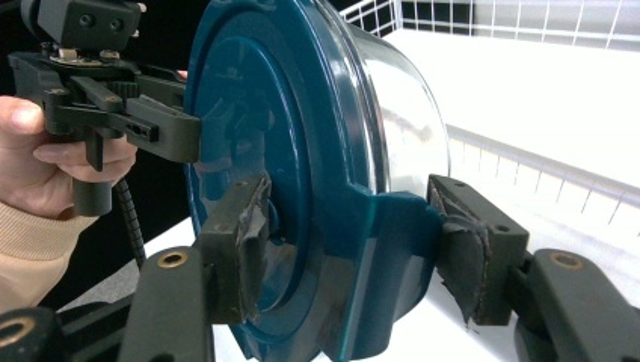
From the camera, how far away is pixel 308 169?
0.089 metres

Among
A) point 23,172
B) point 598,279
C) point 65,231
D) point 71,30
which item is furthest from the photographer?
point 65,231

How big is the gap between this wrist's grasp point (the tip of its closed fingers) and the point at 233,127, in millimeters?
60

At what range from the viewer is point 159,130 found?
15.4cm

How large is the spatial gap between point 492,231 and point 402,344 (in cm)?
31.2

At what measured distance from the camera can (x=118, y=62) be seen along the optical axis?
0.218 metres

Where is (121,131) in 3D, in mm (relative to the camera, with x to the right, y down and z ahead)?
(-101, -25, 167)

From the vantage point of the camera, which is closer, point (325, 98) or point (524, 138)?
point (325, 98)

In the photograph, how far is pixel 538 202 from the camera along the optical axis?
15.71 inches

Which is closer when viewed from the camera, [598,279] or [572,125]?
[598,279]

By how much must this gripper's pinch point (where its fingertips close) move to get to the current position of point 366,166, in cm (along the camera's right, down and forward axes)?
(0.2, -1.0, -3.3)

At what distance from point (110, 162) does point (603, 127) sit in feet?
1.848

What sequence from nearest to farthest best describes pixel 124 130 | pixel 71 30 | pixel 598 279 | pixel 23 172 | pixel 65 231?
pixel 598 279 < pixel 124 130 < pixel 71 30 < pixel 23 172 < pixel 65 231

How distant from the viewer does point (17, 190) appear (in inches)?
9.62

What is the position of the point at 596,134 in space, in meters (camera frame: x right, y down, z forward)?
(0.364, -0.060, 0.427)

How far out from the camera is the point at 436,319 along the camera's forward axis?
343mm

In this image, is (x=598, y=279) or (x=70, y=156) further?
(x=70, y=156)

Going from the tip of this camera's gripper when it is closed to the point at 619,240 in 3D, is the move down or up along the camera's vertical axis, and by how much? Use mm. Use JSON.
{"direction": "down", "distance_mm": 56}

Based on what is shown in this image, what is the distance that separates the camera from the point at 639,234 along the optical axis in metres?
0.338

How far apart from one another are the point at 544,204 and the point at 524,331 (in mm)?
402

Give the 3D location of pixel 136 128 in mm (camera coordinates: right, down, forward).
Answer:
(-89, -25, 159)

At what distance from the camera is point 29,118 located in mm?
172

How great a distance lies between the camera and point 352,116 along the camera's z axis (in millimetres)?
79

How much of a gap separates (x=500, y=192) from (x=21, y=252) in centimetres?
50.5

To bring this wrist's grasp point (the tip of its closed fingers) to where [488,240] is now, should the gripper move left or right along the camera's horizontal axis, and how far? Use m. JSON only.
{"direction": "right", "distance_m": 0.027}

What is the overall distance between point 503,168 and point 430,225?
0.443 meters

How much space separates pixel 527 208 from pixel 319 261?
39.9cm
